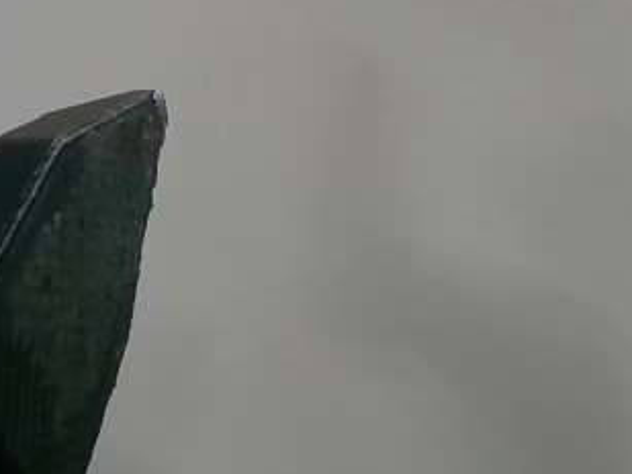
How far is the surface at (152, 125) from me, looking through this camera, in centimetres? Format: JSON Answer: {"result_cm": 9.7}
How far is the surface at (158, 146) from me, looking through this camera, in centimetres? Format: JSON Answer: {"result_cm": 9.9}
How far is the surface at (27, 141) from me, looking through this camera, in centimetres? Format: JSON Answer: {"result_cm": 7.3}
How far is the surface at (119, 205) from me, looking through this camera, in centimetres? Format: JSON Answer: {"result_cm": 8.6}
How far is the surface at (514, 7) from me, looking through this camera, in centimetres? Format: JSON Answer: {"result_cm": 15.2}
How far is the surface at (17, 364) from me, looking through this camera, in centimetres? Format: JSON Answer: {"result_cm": 6.6}
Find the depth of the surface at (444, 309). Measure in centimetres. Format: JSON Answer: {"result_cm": 12.6}
